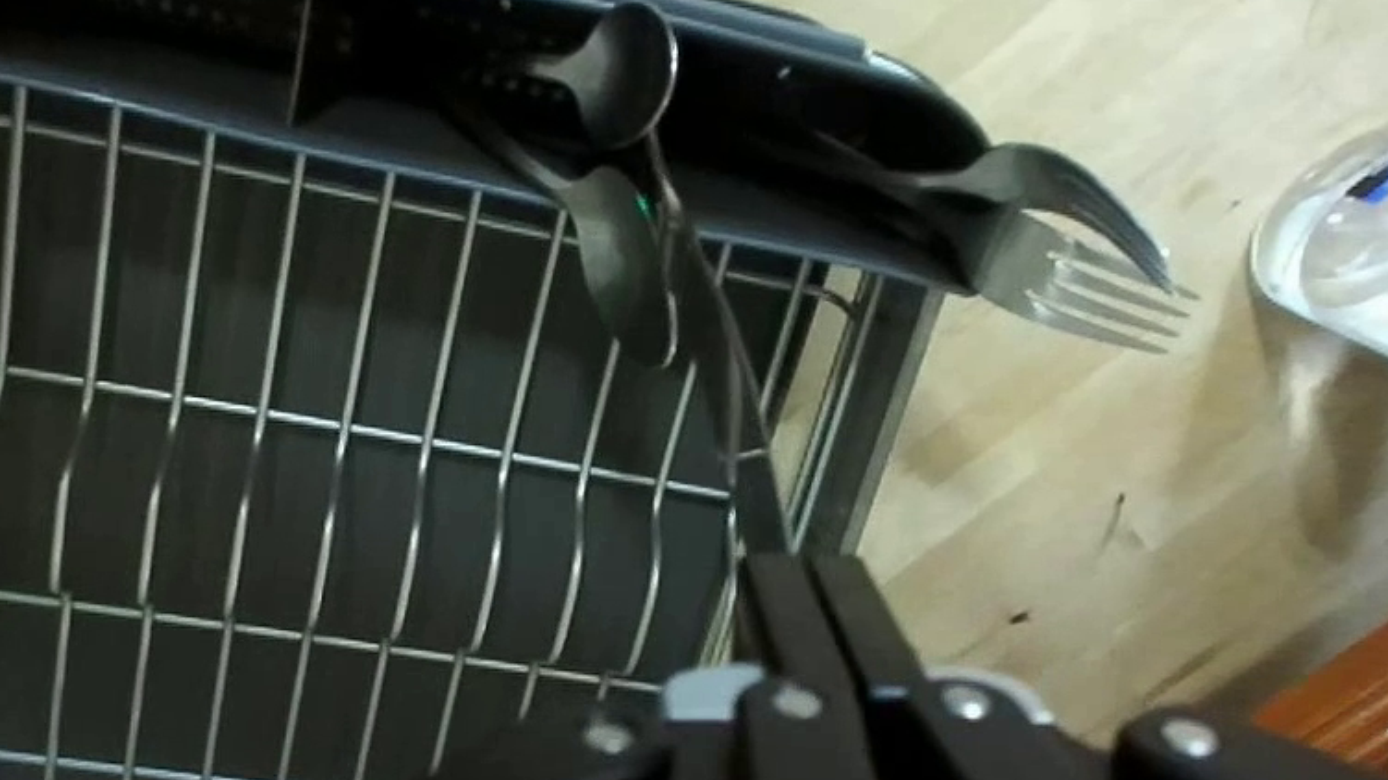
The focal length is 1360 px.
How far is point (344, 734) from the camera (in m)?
0.553
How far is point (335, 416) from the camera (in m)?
0.498
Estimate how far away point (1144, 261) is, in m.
0.341
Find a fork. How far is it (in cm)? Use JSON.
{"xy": [1061, 281], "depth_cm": 37.0}
